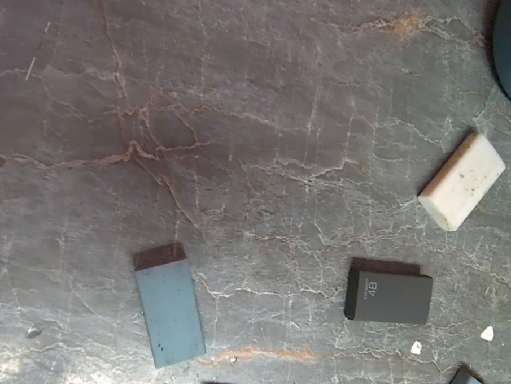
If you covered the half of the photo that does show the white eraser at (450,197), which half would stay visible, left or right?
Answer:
Left.
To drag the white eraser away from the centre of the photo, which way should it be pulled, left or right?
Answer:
Right.
